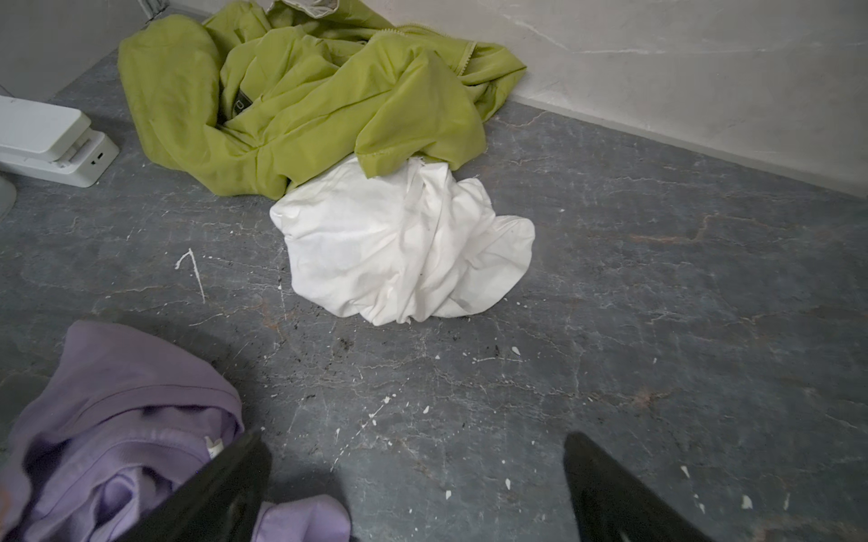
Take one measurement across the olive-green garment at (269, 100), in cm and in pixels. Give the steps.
Physical span ≈ 49.5 cm
Opposite edges: (127, 100), (506, 100)
Apparent span = 506 - 127 = 379 px
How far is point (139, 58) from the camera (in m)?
0.392
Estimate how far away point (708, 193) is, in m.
0.385
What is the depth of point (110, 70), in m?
0.471
